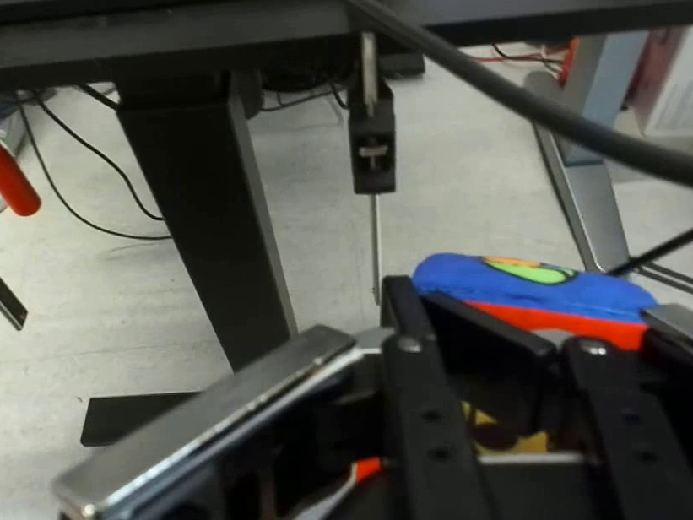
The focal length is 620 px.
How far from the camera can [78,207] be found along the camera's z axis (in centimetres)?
126.2

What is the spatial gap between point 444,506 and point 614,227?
117.2 cm

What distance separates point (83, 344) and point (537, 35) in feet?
3.130

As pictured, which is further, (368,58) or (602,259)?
(602,259)

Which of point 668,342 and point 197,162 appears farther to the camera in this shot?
point 197,162

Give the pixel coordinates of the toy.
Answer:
(535,287)

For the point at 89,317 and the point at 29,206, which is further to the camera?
the point at 89,317

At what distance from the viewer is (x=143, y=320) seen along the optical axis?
107.7cm

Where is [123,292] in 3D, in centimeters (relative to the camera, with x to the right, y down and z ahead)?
(-40.7, 5.9, 111.7)

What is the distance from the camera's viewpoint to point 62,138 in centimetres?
140.0

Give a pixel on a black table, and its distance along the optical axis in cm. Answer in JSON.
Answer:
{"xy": [127, 47], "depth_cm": 31.7}

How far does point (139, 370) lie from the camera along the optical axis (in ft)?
3.331

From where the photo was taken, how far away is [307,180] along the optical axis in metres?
1.314

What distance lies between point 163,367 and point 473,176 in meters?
0.744

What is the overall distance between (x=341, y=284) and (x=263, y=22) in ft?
2.716

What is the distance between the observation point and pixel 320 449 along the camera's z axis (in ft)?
0.377

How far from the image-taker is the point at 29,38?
0.328m

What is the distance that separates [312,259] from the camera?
1176 mm

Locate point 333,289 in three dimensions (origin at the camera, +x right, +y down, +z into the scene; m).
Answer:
(-0.024, 0.055, 1.130)
